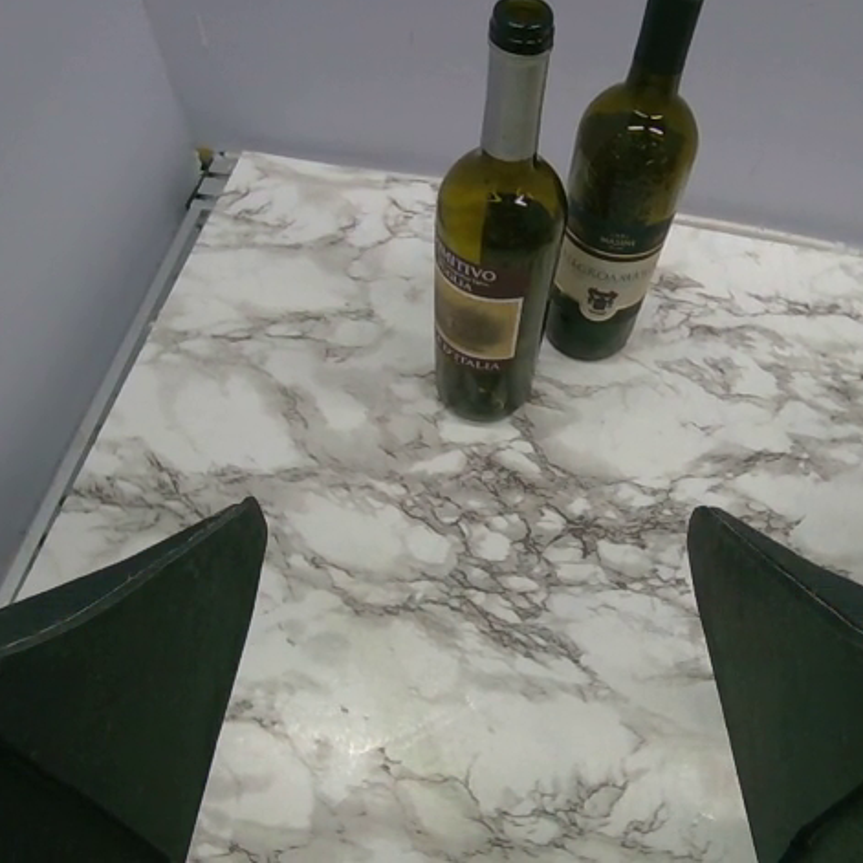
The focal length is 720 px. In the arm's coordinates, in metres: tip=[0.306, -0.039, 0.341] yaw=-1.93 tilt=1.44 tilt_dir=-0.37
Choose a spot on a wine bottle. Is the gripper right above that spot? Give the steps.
Wine bottle: pixel (634, 156)
Going straight down, the gripper lands at: (439, 756)
Error right in the image: about 0.092 m
Error up in the image: about 0.294 m
Image right, in the arm's axes = (cos(yaw), sin(yaw)) = (cos(-1.93), sin(-1.93)) = (-0.352, -0.936)
Image up, in the arm's axes = (-sin(yaw), cos(yaw)) = (0.936, -0.352)
Move = error right * image right + error up * image up = 0.092 * (-0.352, -0.936) + 0.294 * (0.936, -0.352) = (0.243, -0.190) m
New position = tip + move = (0.306, -0.039) + (0.243, -0.190) = (0.549, -0.229) m
Distance to move = sqrt(0.243^2 + (-0.190)^2) = 0.308 m
Lined up (within 0.02 m)? 0.308 >= 0.02, so no
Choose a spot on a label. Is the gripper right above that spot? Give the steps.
Label: pixel (479, 299)
Going straight down, the gripper lands at: (439, 756)
Error right in the image: about 0.007 m
Error up in the image: about 0.225 m
Image right, in the arm's axes = (cos(yaw), sin(yaw)) = (cos(-1.93), sin(-1.93)) = (-0.352, -0.936)
Image up, in the arm's axes = (-sin(yaw), cos(yaw)) = (0.936, -0.352)
Move = error right * image right + error up * image up = 0.007 * (-0.352, -0.936) + 0.225 * (0.936, -0.352) = (0.208, -0.086) m
New position = tip + move = (0.306, -0.039) + (0.208, -0.086) = (0.514, -0.125) m
Distance to move = sqrt(0.208^2 + (-0.086)^2) = 0.225 m
Lined up (within 0.02 m)? 0.225 >= 0.02, so no
